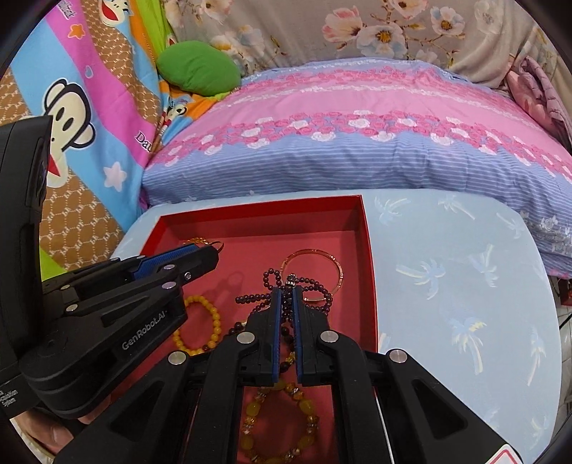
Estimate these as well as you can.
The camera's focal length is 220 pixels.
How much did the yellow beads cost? I can't tell the price of the yellow beads from a photo.
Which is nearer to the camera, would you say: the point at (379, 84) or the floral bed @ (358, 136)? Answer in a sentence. Of the point at (379, 84) and the floral bed @ (358, 136), the shallower in depth is the floral bed @ (358, 136).
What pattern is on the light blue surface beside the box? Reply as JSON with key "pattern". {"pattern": "pale floral"}
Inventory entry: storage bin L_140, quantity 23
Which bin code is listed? L_140
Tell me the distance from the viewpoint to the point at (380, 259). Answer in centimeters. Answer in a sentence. From where the picture was taken, the point at (380, 259) is about 19.9 cm away.
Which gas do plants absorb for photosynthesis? Carbon dioxide
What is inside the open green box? The open box is red, not green, and it holds beaded strands and a ring-shaped band.
